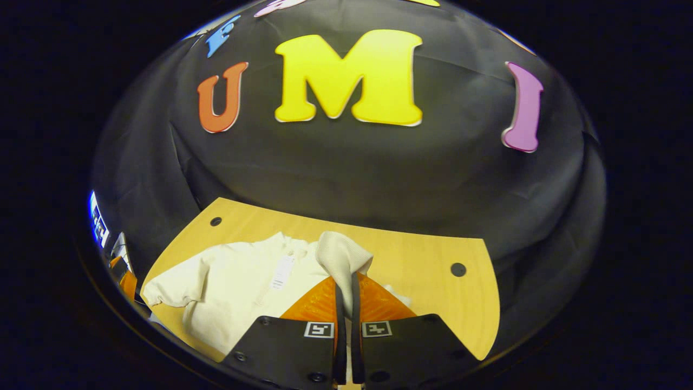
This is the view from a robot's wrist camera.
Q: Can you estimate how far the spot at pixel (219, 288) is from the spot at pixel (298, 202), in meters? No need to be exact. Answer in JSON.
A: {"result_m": 0.41}
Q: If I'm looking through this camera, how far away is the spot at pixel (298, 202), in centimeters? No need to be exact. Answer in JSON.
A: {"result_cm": 57}
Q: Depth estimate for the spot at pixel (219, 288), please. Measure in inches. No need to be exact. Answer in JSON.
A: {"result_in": 12}
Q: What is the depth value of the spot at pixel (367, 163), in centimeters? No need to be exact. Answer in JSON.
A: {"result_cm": 42}
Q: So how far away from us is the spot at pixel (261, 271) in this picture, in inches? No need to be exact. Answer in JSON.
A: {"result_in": 15}
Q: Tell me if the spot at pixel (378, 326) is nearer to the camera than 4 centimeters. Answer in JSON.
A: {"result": false}
